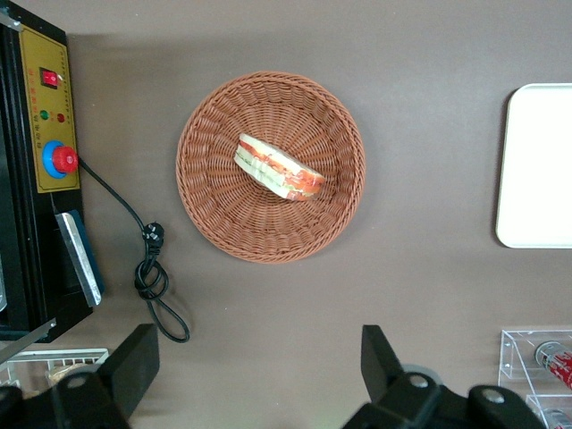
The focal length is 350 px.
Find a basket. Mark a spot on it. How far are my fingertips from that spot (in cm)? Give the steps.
Where the fingertips would meet: pixel (262, 330), depth ≈ 16.3 cm
Basket: pixel (223, 206), depth ≈ 58.7 cm
Forward = object depth − fingertip depth = 58.7 − 16.3 = 42.4 cm
Right of the fingertips ≈ -9.7 cm
Down from the fingertips ≈ -7.5 cm
Total distance = √(forward² + right² + down²) = √(42.4² + (-9.7)² + (-7.5)²) = 44.1 cm
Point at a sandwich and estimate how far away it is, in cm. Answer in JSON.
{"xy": [277, 168], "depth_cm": 47.6}
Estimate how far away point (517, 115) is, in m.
0.554
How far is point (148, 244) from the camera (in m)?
0.595
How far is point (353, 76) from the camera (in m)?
0.559
